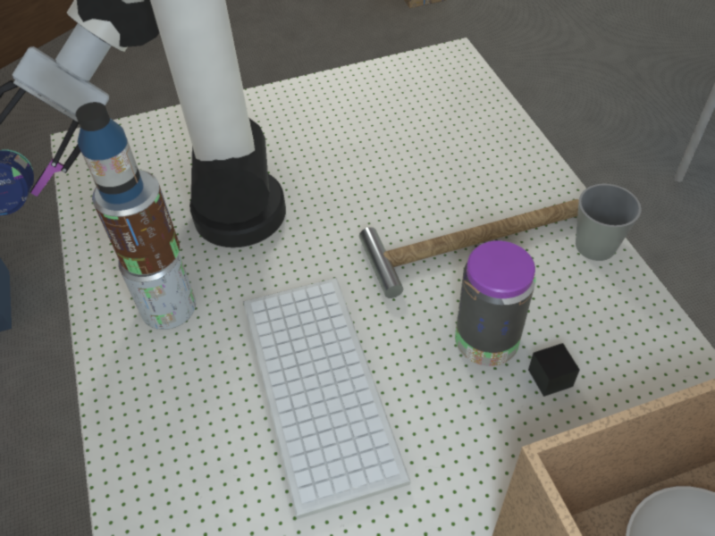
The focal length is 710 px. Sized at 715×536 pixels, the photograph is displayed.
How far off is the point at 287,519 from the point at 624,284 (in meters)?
0.537

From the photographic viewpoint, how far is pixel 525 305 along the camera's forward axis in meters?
0.797

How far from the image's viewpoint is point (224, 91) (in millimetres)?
853

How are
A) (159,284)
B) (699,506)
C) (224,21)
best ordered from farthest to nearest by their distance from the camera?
(159,284)
(224,21)
(699,506)

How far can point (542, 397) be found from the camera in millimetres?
855

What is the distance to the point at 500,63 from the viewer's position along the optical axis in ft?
9.271

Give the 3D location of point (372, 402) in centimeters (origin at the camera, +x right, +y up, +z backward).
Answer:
(1.7, -16.0, -84.3)

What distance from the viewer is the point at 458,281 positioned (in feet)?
3.183

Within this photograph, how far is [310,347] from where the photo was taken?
89.1cm

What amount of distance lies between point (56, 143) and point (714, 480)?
1073 mm

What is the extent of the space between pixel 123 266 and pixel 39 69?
287 mm

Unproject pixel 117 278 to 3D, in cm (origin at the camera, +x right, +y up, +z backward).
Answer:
(-33.6, -1.4, -99.4)

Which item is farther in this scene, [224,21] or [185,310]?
[185,310]

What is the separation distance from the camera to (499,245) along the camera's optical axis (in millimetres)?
807

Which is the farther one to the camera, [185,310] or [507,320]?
[185,310]

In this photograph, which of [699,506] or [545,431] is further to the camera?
[545,431]

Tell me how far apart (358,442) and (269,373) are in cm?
14.4

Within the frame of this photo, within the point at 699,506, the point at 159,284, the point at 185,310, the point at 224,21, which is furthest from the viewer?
the point at 185,310

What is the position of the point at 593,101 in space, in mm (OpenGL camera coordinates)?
(885, 624, -2659)

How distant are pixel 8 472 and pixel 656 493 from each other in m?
1.627

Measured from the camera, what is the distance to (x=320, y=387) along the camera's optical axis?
2.814ft

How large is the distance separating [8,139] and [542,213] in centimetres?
227.9

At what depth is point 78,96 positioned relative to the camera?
36.66 inches
